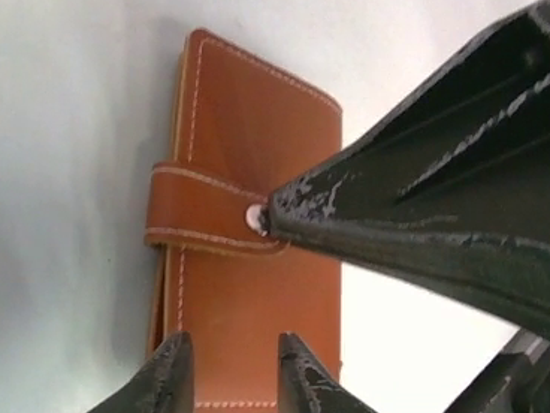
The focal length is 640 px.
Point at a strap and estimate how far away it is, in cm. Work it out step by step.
Location: (199, 204)
Edge pixels: (213, 250), (222, 178)
Size in the image = sqrt((222 - 213)^2 + (250 - 178)^2) = 73 px
Physical size: about 2.0 cm
Depth = focal length * physical size / size in the image = 640 * 2.0 / 73 = 17.5 cm
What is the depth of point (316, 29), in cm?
24.5
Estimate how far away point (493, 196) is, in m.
0.14
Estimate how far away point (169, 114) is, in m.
0.19
